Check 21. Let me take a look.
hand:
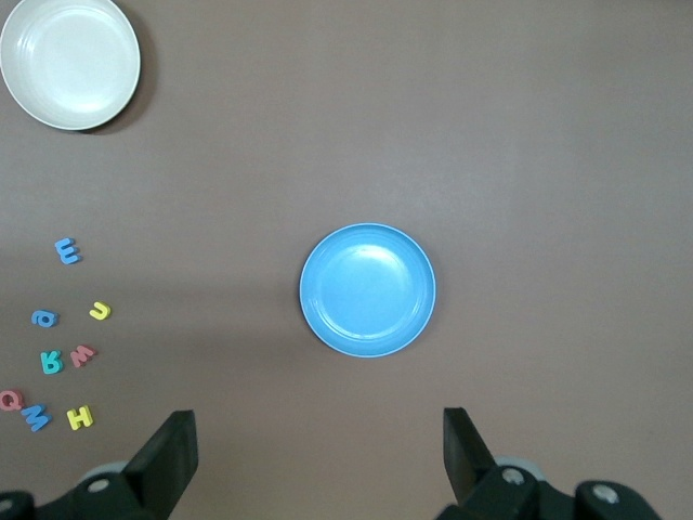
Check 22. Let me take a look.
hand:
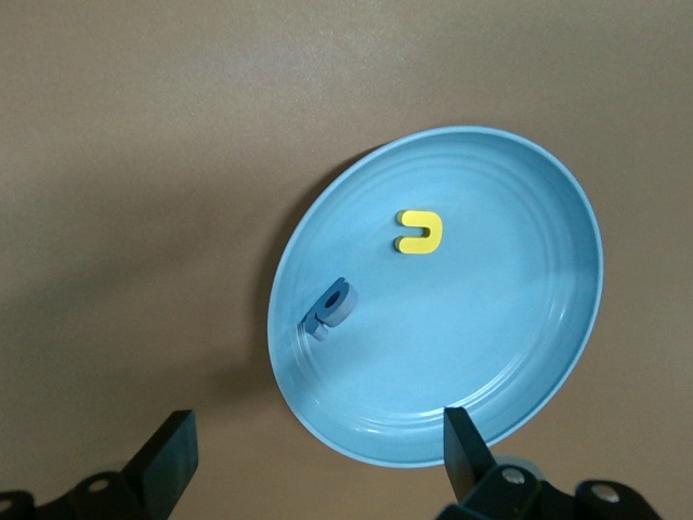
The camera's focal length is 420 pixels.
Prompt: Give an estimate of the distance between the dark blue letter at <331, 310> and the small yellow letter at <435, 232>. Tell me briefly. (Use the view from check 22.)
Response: Approximately 7.0 cm.

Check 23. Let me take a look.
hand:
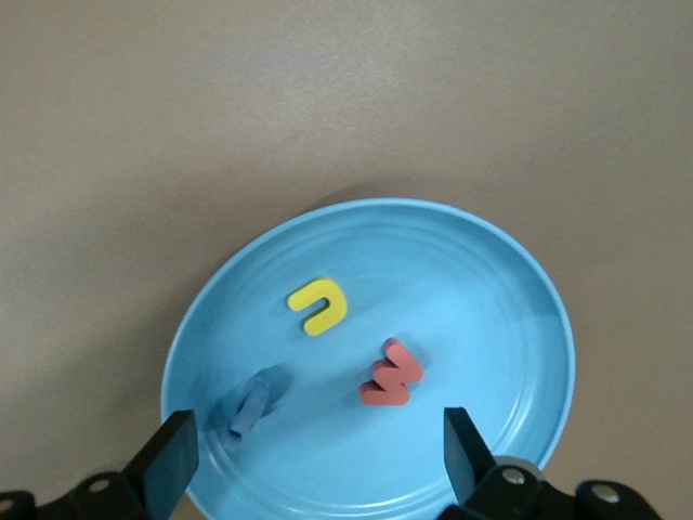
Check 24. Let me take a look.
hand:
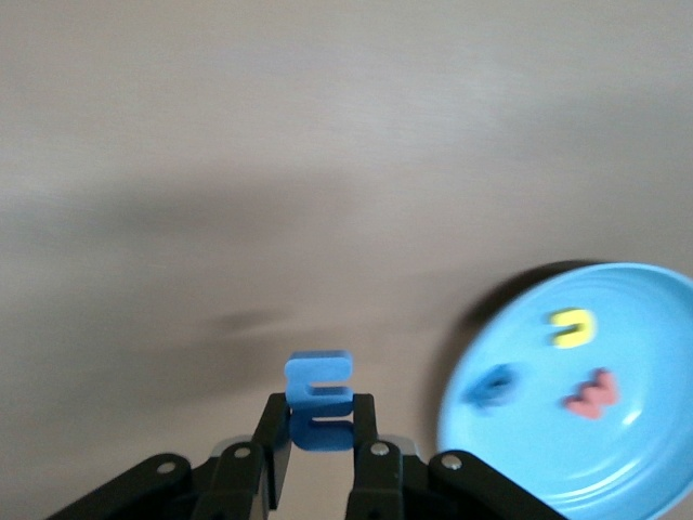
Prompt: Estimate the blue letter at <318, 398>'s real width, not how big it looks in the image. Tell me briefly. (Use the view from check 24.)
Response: About 2.4 cm, judging by the image.

